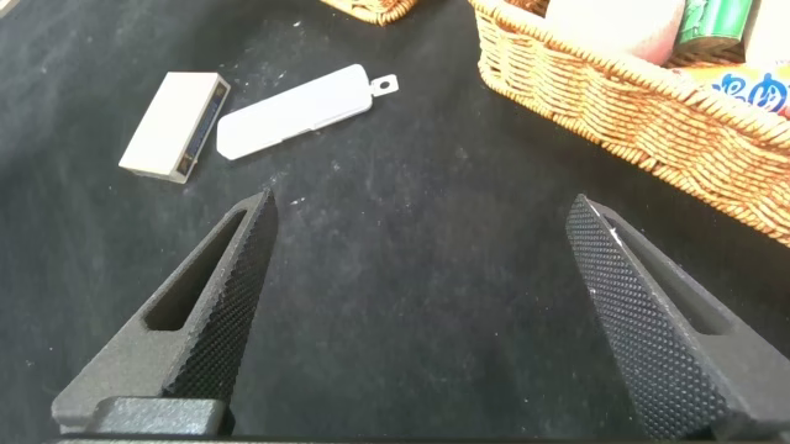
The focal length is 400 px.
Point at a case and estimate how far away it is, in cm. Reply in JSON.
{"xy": [296, 111], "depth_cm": 30.1}
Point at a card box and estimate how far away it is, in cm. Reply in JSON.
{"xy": [173, 126], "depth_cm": 32.9}
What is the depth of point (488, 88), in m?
0.266
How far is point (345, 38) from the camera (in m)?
0.328
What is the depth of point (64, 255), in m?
0.336
